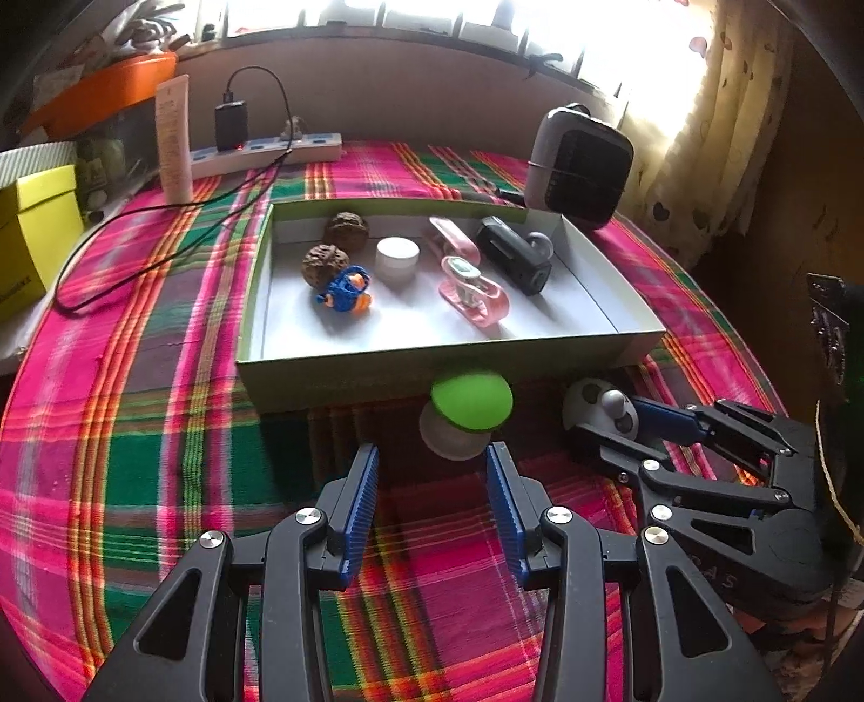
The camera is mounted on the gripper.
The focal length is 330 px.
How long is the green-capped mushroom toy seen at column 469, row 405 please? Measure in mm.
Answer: 43 mm.
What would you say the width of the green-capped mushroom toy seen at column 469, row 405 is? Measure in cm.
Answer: That'd be about 2.8 cm.
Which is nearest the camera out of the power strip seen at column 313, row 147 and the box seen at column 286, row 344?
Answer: The box is closer to the camera.
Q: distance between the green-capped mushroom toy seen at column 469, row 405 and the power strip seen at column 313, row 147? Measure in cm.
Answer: 39.1 cm or so.
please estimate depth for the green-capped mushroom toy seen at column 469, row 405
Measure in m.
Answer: About 0.126 m.
